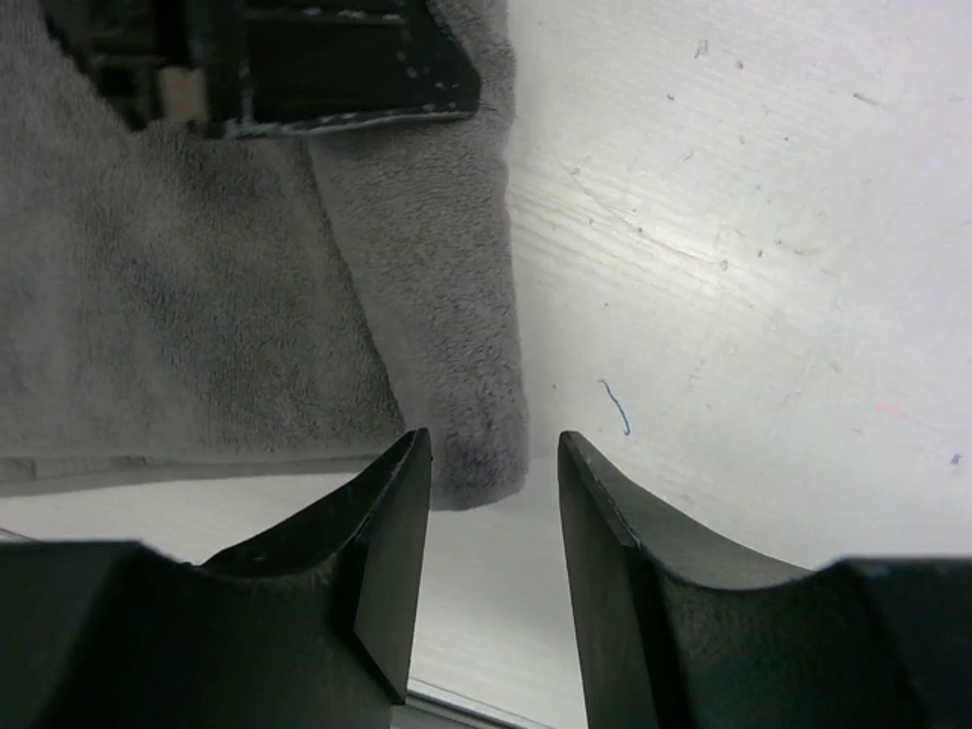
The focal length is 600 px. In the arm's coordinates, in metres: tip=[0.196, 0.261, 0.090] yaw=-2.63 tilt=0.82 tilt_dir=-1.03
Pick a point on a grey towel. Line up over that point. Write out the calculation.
Grey towel: at (217, 302)
Going straight down, the gripper lands at: (497, 428)
Offset right in the picture ≈ -0.098 m
Offset up in the picture ≈ 0.039 m
Picture right, in the arm's axes = (cos(yaw), sin(yaw)) = (cos(-2.63), sin(-2.63)) = (-0.872, -0.490)
Picture up, in the arm's axes = (-sin(yaw), cos(yaw)) = (0.490, -0.872)
Move = offset right × picture right + offset up × picture up = -0.098 × (-0.872, -0.490) + 0.039 × (0.490, -0.872) = (0.105, 0.014) m
New position = tip + move = (0.196, 0.261) + (0.105, 0.014) = (0.301, 0.275) m
Distance to move = √(0.105² + 0.014²) = 0.106 m
Lined up before moving (within 0.02 m)? 0.106 ≥ 0.02, so no
